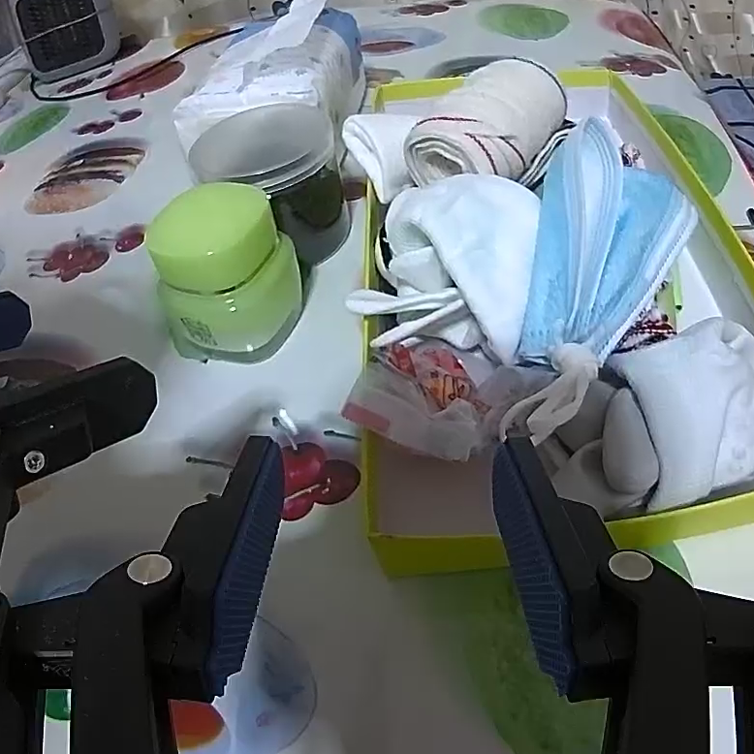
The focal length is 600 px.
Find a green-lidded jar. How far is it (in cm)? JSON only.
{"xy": [228, 289], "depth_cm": 22.2}
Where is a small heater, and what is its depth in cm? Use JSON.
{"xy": [66, 17], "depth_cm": 54.4}
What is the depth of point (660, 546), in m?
0.16
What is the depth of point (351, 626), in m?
0.17
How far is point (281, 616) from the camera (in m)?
0.17
